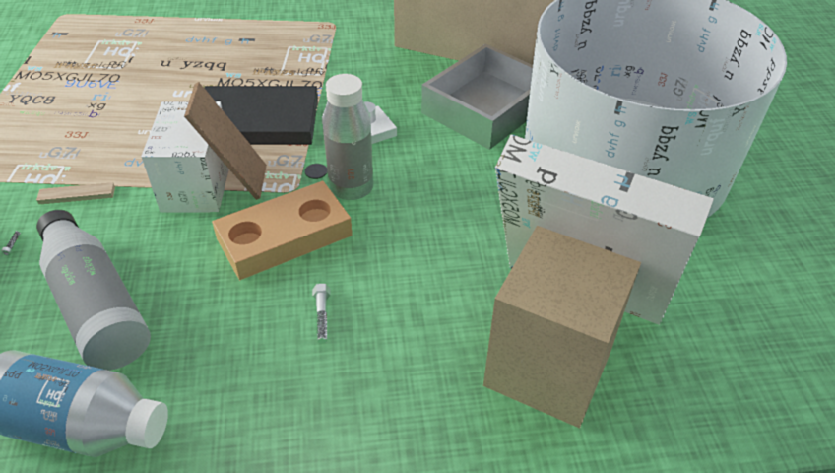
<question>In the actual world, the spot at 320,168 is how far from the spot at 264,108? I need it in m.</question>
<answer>0.10</answer>
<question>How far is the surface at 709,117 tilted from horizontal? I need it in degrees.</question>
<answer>89</answer>
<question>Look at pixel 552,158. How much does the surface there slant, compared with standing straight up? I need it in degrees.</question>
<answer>68</answer>
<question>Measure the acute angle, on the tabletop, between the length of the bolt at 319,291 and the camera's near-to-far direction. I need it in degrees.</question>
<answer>6</answer>
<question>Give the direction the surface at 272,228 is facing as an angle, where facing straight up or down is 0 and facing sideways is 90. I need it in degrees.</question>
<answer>0</answer>
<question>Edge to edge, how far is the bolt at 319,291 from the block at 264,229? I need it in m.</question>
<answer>0.04</answer>
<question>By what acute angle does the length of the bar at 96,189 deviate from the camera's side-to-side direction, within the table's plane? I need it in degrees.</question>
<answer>9</answer>
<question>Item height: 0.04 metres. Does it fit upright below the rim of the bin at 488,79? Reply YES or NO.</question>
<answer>NO</answer>
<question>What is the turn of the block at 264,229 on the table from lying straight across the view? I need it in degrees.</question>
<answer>30</answer>
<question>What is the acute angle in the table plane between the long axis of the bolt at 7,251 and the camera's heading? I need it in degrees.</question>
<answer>2</answer>
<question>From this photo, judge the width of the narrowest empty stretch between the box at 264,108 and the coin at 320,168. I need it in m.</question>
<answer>0.03</answer>
